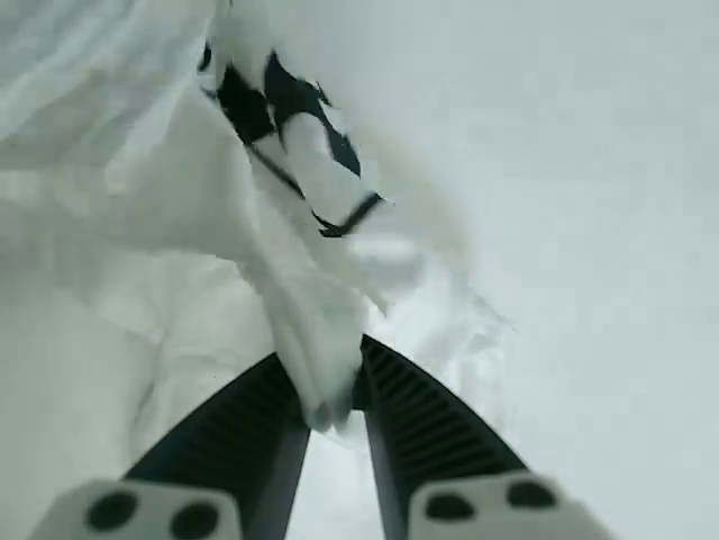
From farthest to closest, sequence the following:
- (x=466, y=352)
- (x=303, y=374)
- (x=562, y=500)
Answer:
1. (x=466, y=352)
2. (x=303, y=374)
3. (x=562, y=500)

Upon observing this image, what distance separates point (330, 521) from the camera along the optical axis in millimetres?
234

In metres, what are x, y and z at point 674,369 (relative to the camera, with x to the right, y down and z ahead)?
(0.167, 0.055, 0.266)

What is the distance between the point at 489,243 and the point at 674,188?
0.104m

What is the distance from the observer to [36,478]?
0.678 ft

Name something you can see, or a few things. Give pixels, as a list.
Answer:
- shirt (170, 203)

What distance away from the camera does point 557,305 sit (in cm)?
24.8

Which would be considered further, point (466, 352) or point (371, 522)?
point (371, 522)

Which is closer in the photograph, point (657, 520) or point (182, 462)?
point (182, 462)

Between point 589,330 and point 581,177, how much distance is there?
0.075 metres

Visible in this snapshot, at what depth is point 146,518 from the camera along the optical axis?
61mm

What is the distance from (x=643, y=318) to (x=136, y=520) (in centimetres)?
26.2

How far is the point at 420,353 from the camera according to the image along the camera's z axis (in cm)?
18.1

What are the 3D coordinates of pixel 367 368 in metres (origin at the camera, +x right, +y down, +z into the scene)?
(0.003, 0.021, 0.102)

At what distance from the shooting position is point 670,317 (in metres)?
0.262

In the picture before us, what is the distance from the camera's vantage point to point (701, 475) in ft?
0.906

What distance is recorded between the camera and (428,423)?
0.276ft

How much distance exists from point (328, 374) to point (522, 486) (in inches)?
1.86
